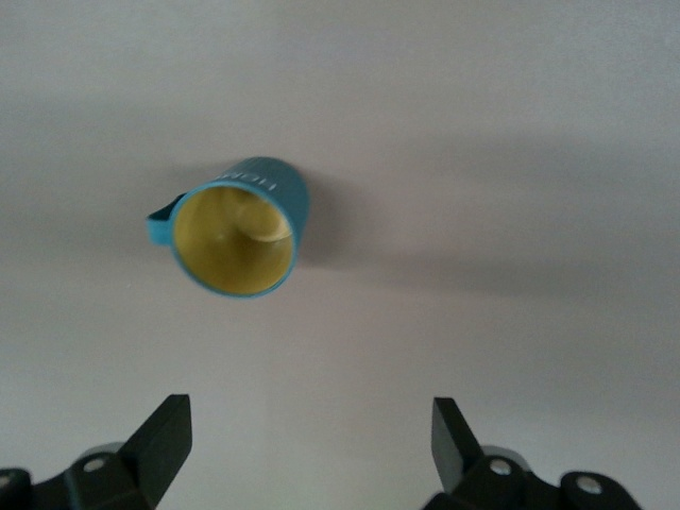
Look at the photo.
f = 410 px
what depth is pixel [282, 226] at
Answer in cm. Reply in plain English.
Answer:
The camera sees pixel [282, 226] at a depth of 36.1 cm.
Say the depth of the cup. Answer in cm. Reply in plain English.
Answer:
The picture puts the cup at a depth of 36.1 cm.
